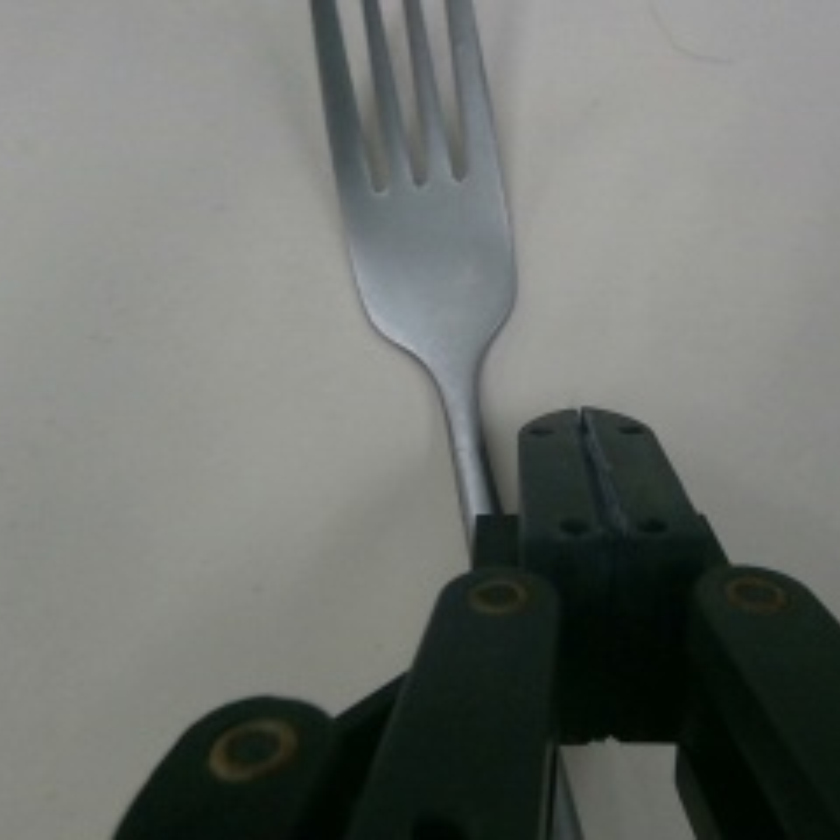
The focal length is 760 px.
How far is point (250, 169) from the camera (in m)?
0.11
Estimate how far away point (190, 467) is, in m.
0.11
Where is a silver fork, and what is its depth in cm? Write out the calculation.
Pixel: (421, 211)
Opposite edges: (359, 276), (511, 251)
Span in pixels = √((511 − 359)² + (276 − 251)²) = 154 px
Actual span ≈ 2.3 cm
Depth = focal length × actual span ÷ span in pixels = 760 × 2.3 ÷ 154 = 11.4 cm
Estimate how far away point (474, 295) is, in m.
0.11
